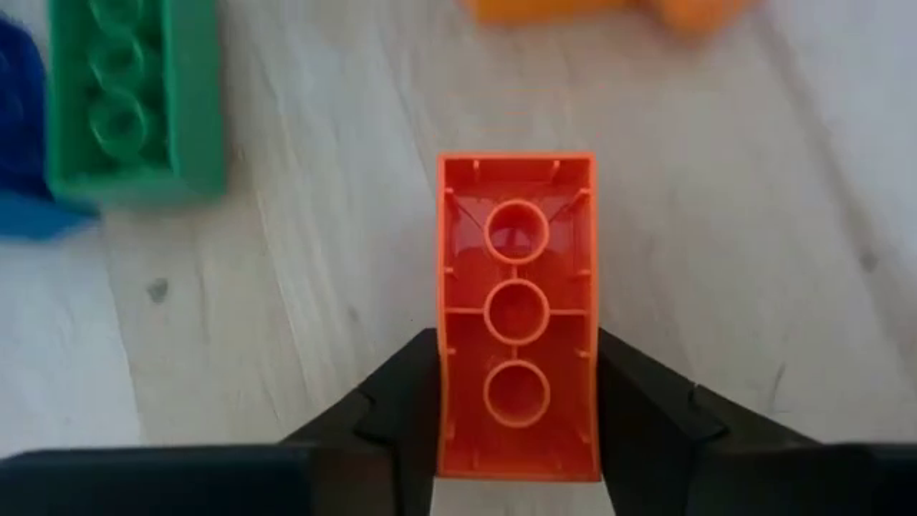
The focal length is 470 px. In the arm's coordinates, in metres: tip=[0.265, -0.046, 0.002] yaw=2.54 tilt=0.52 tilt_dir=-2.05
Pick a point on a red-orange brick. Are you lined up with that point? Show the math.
Red-orange brick: pixel (517, 310)
Spot straight below the gripper: (505, 343)
Error right in the image: about 0.003 m
Error up in the image: about 0.007 m
Image right, in the arm's axes = (cos(yaw), sin(yaw)) = (cos(2.54), sin(2.54)) = (-0.824, 0.566)
Image up, in the arm's axes = (-sin(yaw), cos(yaw)) = (-0.566, -0.824)
Move = error right * image right + error up * image up = 0.003 * (-0.824, 0.566) + 0.007 * (-0.566, -0.824) = (-0.006, -0.004) m
New position = tip + move = (0.265, -0.046) + (-0.006, -0.004) = (0.259, -0.050) m
Length of the move = sqrt((-0.006)^2 + (-0.004)^2) = 0.007 m
Lined up (within 0.02 m)? 0.007 < 0.02, so yes
